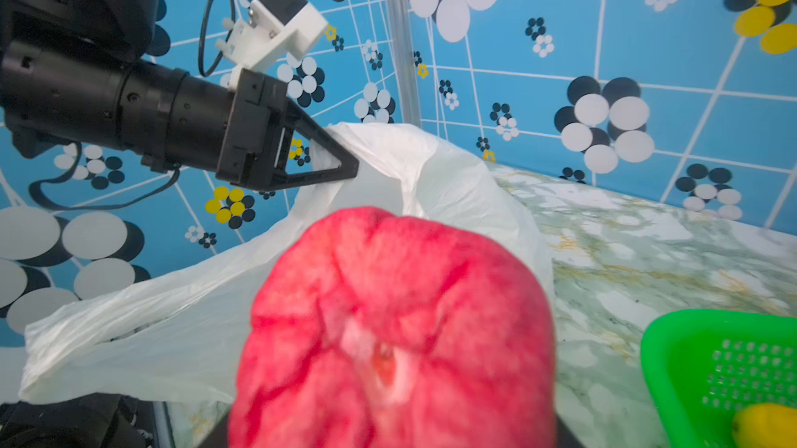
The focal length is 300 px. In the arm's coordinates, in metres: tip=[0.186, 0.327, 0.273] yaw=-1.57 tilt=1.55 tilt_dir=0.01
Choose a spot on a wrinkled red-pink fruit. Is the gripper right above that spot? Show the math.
Wrinkled red-pink fruit: at (397, 359)
Where the gripper would land: (379, 356)
Error right in the image ≈ 0.009 m
Error up in the image ≈ -0.022 m
Image right, in the arm's axes = (cos(yaw), sin(yaw)) = (cos(-1.57), sin(-1.57)) = (0.001, -1.000)
Image up, in the arm's axes = (-sin(yaw), cos(yaw)) = (1.000, 0.001)
Move = error right · image right + error up · image up = 0.009 · (0.001, -1.000) + (-0.022) · (1.000, 0.001) = (-0.022, -0.009) m
Goal = tip + move = (0.186, 0.327) + (-0.022, -0.009) = (0.164, 0.318) m
Length of the move = √((-0.022)² + (-0.009)²) = 0.024 m
Lined up (within 0.02 m)? 0.024 ≥ 0.02, so no
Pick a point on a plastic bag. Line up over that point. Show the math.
Plastic bag: at (151, 343)
Where the gripper would land: (379, 356)
Error right in the image ≈ -0.157 m
Error up in the image ≈ 0.066 m
Image right, in the arm's axes = (cos(yaw), sin(yaw)) = (cos(-1.57), sin(-1.57)) = (0.001, -1.000)
Image up, in the arm's axes = (-sin(yaw), cos(yaw)) = (1.000, 0.001)
Move = error right · image right + error up · image up = -0.157 · (0.001, -1.000) + 0.066 · (1.000, 0.001) = (0.066, 0.157) m
Goal = tip + move = (0.186, 0.327) + (0.066, 0.157) = (0.252, 0.484) m
Length of the move = √(0.066² + 0.157²) = 0.170 m
Already lined up (within 0.02 m)? 0.170 ≥ 0.02, so no
